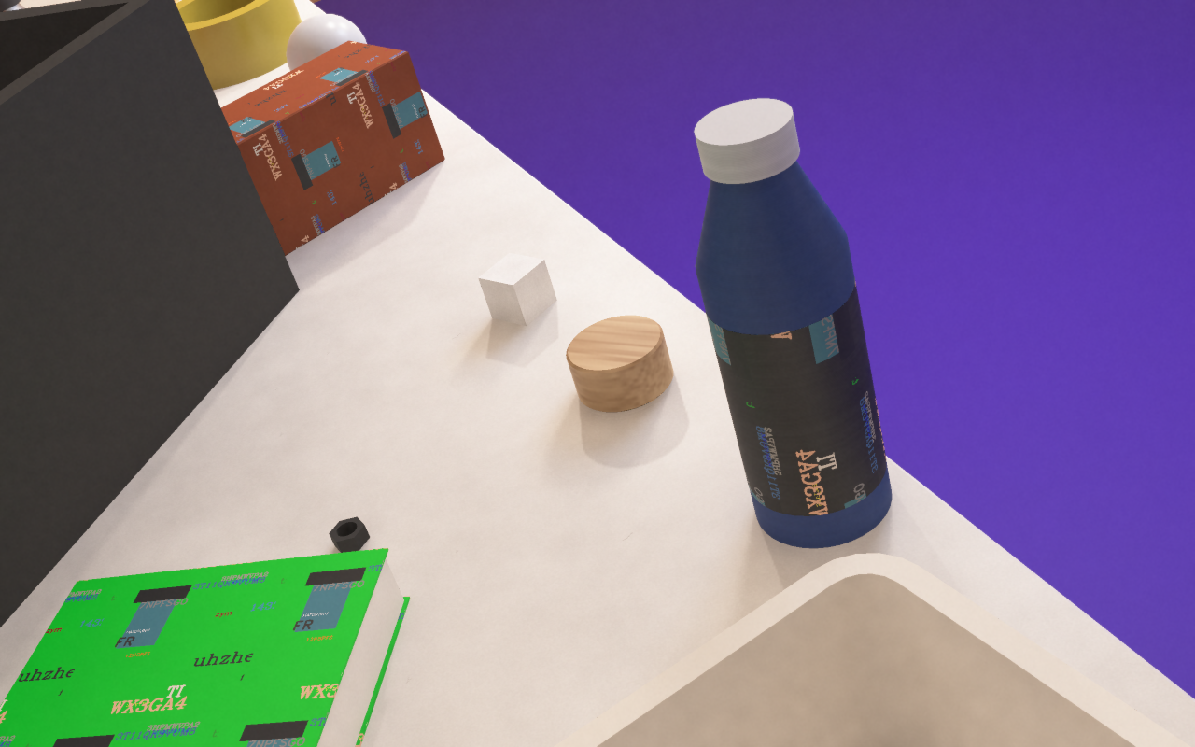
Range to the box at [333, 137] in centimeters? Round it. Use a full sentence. The camera depth at the box at [333, 137] is 78 centimeters.
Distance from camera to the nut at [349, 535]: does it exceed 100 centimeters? no
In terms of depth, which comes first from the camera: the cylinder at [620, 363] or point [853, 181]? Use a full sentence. Of the two, the cylinder at [620, 363] and point [853, 181], the one nearest the camera is the cylinder at [620, 363].
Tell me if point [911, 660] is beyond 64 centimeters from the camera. no
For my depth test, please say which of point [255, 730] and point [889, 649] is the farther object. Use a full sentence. Of the two, point [255, 730] and point [889, 649], the farther is point [255, 730].
